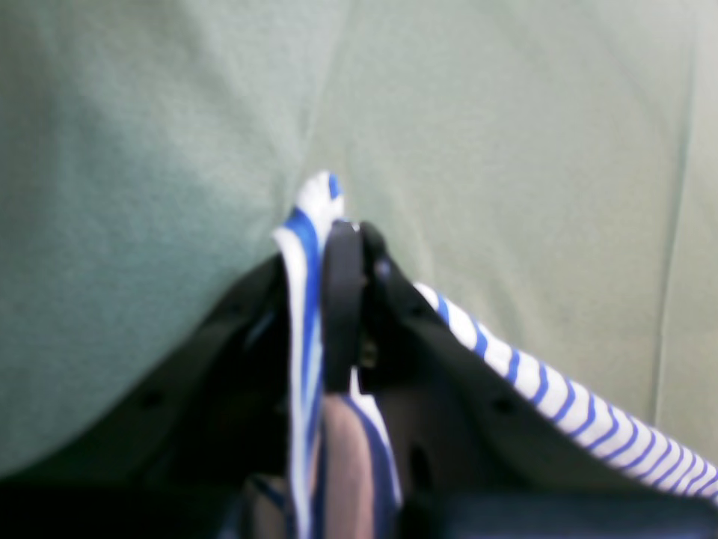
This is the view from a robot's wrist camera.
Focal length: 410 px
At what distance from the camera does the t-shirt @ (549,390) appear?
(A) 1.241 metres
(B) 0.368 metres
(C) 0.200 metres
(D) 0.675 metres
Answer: C
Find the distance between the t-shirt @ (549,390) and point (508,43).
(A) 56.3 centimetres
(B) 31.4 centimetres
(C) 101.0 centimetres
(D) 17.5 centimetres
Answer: D
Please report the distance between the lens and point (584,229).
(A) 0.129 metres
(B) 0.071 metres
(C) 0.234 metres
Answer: C
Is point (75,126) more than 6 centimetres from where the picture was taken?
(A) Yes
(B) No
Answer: A
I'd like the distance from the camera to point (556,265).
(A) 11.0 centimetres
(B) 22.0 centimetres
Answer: B
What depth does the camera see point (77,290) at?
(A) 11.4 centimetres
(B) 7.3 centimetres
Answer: A
